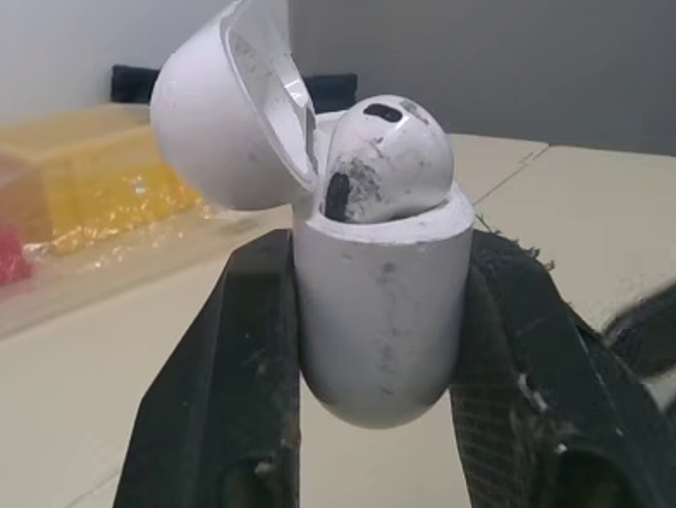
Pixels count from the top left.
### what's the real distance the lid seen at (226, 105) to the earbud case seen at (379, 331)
~29 millimeters.

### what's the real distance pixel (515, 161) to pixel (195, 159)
~605 millimeters.

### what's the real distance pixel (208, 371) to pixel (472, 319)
~30 millimeters.

